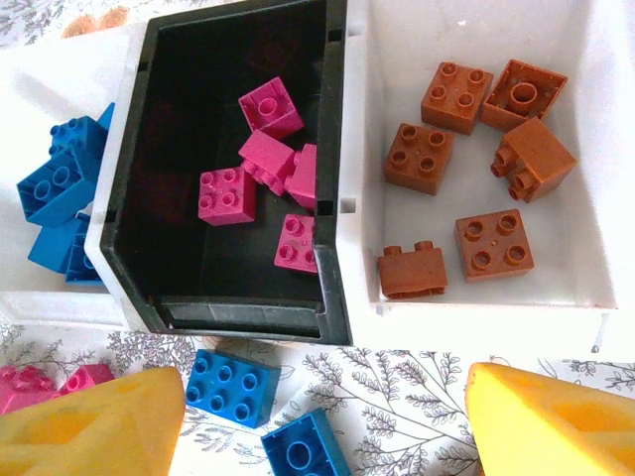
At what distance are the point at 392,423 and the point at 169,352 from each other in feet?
0.49

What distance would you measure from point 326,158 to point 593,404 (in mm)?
129

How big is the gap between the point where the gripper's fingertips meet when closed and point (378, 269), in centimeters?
10.6

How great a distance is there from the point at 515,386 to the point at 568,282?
152mm

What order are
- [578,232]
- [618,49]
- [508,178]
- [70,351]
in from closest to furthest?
1. [618,49]
2. [578,232]
3. [508,178]
4. [70,351]

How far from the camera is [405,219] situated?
0.756 ft

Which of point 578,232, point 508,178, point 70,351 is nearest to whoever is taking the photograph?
point 578,232

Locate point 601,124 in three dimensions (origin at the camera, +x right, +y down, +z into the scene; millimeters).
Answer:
(121, -49, 165)

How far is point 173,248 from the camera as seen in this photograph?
231 mm

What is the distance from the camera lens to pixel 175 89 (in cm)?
23.3

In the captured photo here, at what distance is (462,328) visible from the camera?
17.2 centimetres

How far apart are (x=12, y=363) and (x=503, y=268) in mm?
345

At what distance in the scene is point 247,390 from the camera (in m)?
0.21

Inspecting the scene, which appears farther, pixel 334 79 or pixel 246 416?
pixel 246 416

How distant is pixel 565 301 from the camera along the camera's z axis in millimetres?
197

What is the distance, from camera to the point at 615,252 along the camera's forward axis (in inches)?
6.12

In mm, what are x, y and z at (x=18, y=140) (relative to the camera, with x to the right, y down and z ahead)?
(-208, -67, 263)

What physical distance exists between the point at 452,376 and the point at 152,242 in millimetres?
179

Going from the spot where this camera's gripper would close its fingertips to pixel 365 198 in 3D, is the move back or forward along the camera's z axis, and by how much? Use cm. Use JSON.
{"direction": "forward", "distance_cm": 7.4}

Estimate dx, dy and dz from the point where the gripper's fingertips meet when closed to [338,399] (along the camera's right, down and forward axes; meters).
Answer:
(0.009, 0.055, 0.124)

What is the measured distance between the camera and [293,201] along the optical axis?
0.829 feet

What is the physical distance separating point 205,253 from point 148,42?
0.13m

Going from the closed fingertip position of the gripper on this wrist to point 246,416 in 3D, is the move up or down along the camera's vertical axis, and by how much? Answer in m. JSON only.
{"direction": "down", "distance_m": 0.060}

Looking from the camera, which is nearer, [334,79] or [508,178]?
[334,79]

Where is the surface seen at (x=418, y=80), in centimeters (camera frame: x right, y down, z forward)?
(6.2, -10.0, 24.6)

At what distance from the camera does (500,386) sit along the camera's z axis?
0.08 m

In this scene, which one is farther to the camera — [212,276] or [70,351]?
[70,351]
